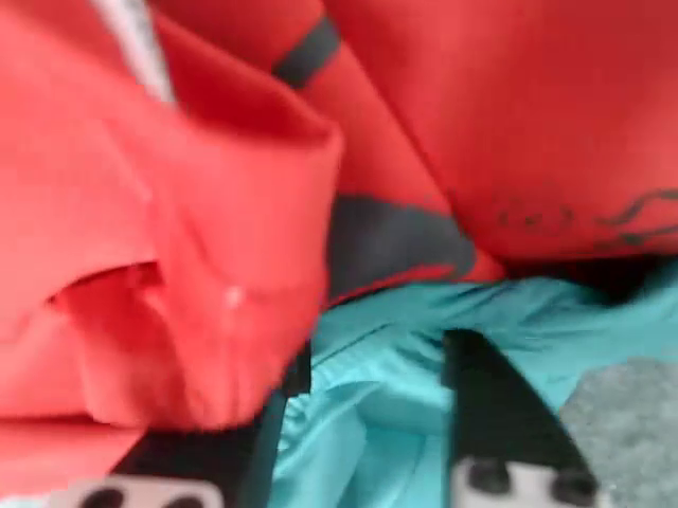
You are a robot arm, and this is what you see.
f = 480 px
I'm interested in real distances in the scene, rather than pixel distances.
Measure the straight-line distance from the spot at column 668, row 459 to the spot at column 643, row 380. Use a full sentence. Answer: The straight-line distance between the spot at column 668, row 459 and the spot at column 643, row 380 is 0.044 m.
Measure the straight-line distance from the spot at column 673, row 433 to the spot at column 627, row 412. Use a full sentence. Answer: The straight-line distance between the spot at column 673, row 433 and the spot at column 627, row 412 is 0.024 m.
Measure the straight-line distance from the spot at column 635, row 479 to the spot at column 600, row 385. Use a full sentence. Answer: The straight-line distance between the spot at column 635, row 479 and the spot at column 600, row 385 is 0.053 m.
